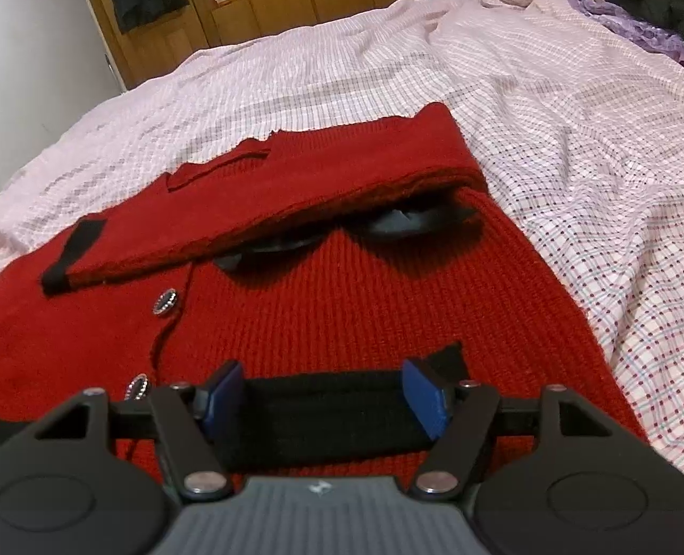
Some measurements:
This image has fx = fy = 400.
> the red knit cardigan @ x=343, y=296 further than 0.4 m from cam
Yes or no?
no
> In this image, is the pink checked sheet @ x=609, y=169 over 0.4 m away from the camera? Yes or no?
no
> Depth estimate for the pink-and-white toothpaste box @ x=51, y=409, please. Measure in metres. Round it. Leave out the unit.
not in this picture
> Tell me the distance between the surface at x=327, y=450 and the surface at x=323, y=245. Measure in metres. Round it. Leave out the unit.
0.14
